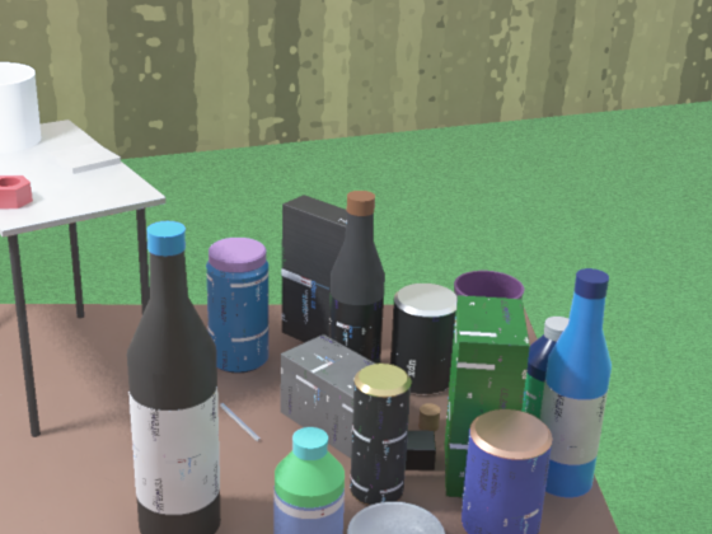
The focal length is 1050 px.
Prompt: For my depth test, please say which of the jar at (238, 303) and the can at (379, 434) is the farther object.
1: the can
2: the jar
Response: 2

Prompt: The can at (379, 434) is how far from the jar at (238, 303)?
1: 60.5 centimeters
2: 27.7 centimeters
3: 12.6 centimeters
Response: 2

Prompt: Which is closest to the camera between the spot at pixel (187, 431) and the bottle at (359, 282)?
1: the spot at pixel (187, 431)
2: the bottle at (359, 282)
Response: 1

Prompt: the depth at the spot at pixel (576, 445)?
1: 101.1 centimeters
2: 144.5 centimeters
3: 70.7 centimeters
Response: 1

Prompt: In this photo, does the spot at pixel (22, 184) lie less than 50 centimeters from the point the shot was taken from?
1: No
2: Yes
Response: 1

Prompt: Estimate the camera's range to the spot at pixel (305, 200).
1: 34.8 centimeters
2: 18.5 centimeters
3: 124.2 centimeters
4: 65.8 centimeters
Response: 3

Prompt: How far off is the spot at pixel (369, 197) from whoever took this picture?
1: 528.8 centimeters
2: 1154.2 centimeters
3: 242.3 centimeters
4: 111.0 centimeters
Response: 4

